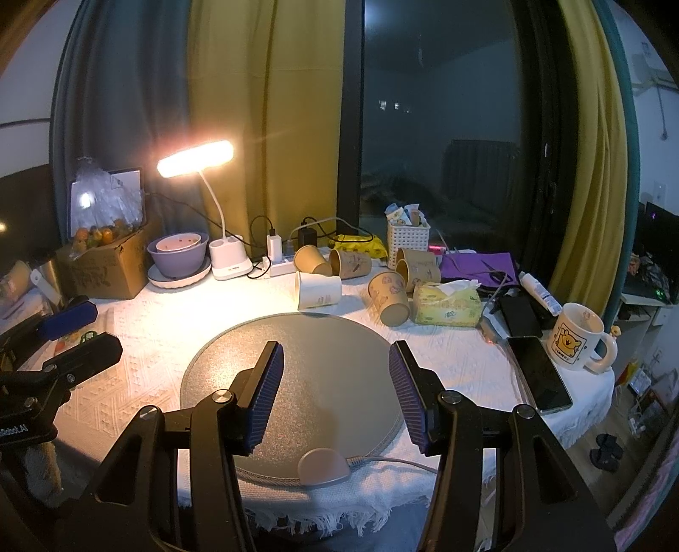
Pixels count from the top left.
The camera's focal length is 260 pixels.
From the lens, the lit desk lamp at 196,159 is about 411 millimeters away.
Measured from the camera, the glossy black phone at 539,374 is 290 millimeters away.
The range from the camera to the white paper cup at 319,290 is 471 millimeters.
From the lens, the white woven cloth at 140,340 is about 361 millimeters away.
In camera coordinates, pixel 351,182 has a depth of 678 millimeters.
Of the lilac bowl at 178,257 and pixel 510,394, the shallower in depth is pixel 510,394.
